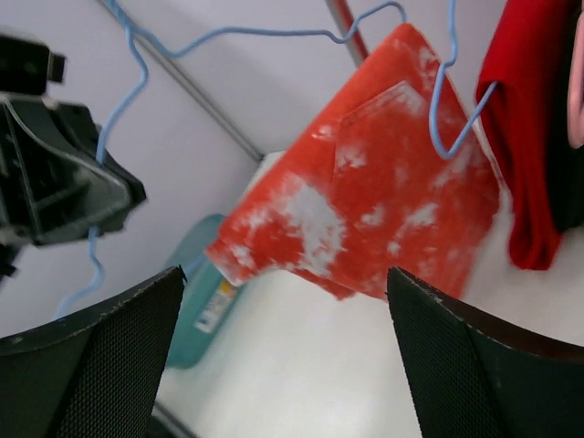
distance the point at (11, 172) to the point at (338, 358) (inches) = 18
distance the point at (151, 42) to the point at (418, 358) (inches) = 40
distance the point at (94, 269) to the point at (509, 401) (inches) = 36
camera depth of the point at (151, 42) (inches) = 35
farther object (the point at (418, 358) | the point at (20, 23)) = point at (20, 23)
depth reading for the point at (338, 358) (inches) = 21
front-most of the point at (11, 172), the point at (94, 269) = point at (11, 172)
